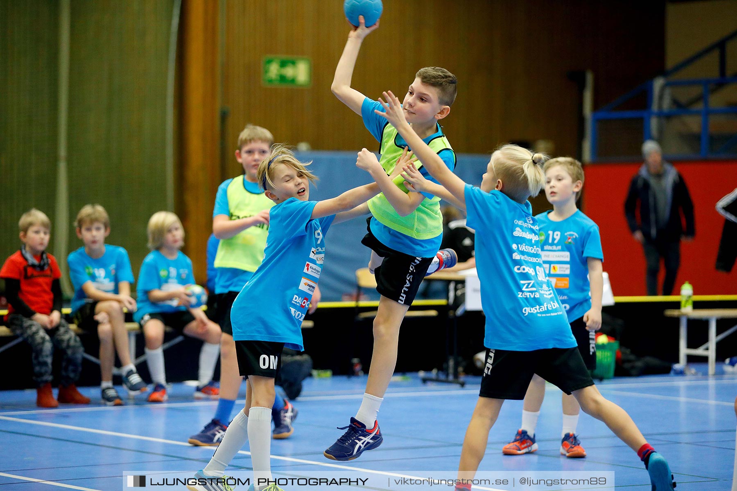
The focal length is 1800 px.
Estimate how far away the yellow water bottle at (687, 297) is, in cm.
1828.0
